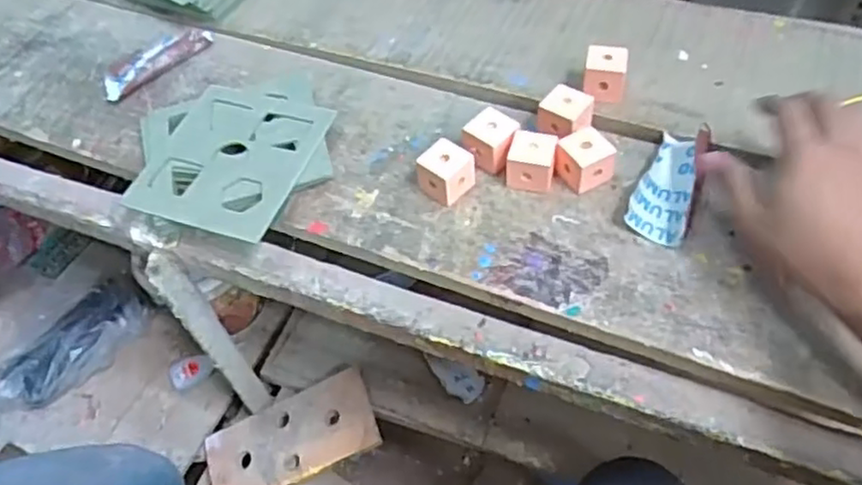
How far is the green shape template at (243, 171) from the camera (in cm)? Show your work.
Edges: (142, 150), (326, 150)
Physical size ~ 14.4 cm
Apparent size = 326 - 142 = 184 px
Focal length ~ 690 px
Depth = focal length * physical size / apparent size = 690 * 14.4 / 184 = 54.0 cm
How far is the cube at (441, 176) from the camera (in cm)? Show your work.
Edges: (423, 192), (469, 151)
Physical size ~ 4.5 cm
Apparent size = sqrt((469 - 423)**2 + (192 - 151)**2) = 62 px
Depth = focal length * physical size / apparent size = 690 * 4.5 / 62 = 50.1 cm
